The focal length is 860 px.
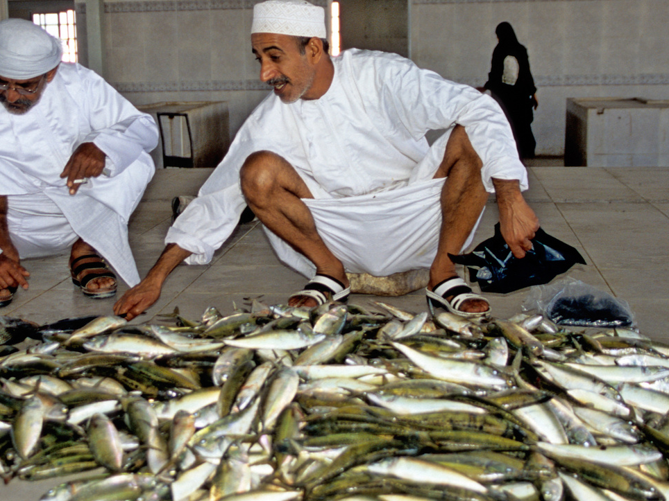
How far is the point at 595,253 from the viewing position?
4172 millimetres

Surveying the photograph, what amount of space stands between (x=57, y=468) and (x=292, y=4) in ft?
5.94

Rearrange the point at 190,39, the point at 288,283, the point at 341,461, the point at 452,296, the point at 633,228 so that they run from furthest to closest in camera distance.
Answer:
the point at 190,39 → the point at 633,228 → the point at 288,283 → the point at 452,296 → the point at 341,461

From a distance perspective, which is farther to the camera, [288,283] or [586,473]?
[288,283]

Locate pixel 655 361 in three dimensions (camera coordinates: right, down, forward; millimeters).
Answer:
(889, 308, 2415)

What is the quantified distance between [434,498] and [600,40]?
9.08 m

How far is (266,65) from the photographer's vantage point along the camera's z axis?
3116 mm

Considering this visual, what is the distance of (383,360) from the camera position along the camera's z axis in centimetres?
237

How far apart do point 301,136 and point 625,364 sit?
150cm

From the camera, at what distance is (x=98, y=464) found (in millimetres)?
1911

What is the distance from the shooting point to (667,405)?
7.12 ft

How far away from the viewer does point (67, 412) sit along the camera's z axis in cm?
208

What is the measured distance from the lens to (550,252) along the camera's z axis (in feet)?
9.68

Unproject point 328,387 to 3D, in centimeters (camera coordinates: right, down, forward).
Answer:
(-2, 34, 216)

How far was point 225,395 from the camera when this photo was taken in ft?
6.92

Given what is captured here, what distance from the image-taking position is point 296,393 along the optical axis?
212cm

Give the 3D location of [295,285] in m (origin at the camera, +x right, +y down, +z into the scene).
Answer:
(-0.16, 0.15, 3.63)

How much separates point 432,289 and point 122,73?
8.10 m

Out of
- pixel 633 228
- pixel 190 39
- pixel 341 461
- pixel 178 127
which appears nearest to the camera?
pixel 341 461

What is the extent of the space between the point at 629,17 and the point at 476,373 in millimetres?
8669

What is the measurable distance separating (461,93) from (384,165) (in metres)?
0.49

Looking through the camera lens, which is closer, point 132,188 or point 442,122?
point 442,122

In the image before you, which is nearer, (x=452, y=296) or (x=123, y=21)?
(x=452, y=296)
